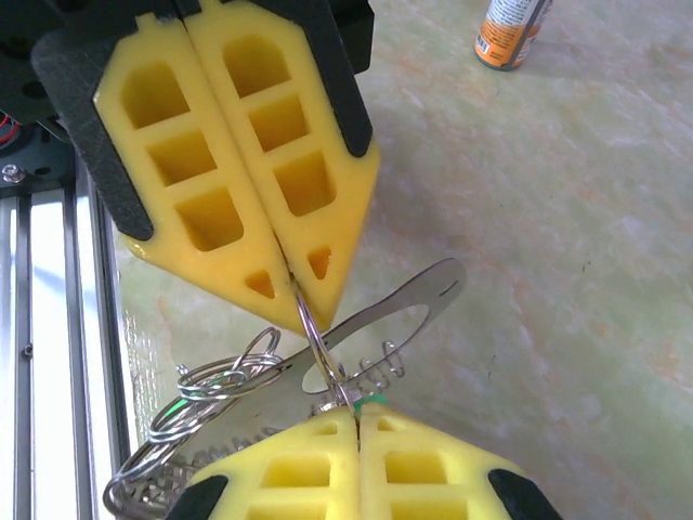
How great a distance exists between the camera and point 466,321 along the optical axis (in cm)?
29.5

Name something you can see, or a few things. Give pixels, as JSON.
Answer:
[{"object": "key", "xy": [371, 399]}, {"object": "keyring", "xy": [313, 330]}]

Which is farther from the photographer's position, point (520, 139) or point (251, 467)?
point (520, 139)

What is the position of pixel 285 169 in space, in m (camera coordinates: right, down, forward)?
(-0.012, -0.017, 0.079)

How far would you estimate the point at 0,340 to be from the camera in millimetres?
259

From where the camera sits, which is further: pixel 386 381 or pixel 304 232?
pixel 386 381

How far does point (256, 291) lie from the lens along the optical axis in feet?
0.263

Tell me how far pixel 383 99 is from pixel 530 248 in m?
0.187

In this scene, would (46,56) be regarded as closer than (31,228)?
Yes

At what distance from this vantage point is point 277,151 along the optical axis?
7.8 cm

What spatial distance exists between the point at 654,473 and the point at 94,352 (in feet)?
1.174

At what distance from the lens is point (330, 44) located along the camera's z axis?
0.255 ft

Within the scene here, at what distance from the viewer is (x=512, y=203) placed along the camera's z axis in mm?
347

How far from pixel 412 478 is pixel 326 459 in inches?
0.61

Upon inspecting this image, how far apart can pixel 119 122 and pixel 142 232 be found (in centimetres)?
1.9

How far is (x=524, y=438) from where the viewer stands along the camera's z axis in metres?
0.262

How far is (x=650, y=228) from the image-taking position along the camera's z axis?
1.149ft

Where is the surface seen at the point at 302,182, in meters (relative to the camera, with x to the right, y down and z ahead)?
(-0.009, -0.016, 0.084)
